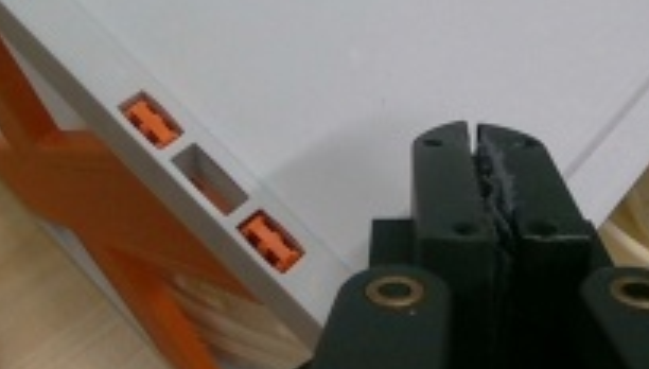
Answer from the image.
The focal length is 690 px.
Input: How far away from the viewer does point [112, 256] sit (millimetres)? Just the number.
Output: 197
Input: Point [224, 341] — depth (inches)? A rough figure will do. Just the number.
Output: 10
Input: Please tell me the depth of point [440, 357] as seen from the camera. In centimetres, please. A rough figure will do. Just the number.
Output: 6
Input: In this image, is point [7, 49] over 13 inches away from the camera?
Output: Nope
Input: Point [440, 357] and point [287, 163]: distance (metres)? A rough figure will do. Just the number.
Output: 0.05
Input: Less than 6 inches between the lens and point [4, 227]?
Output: Nope
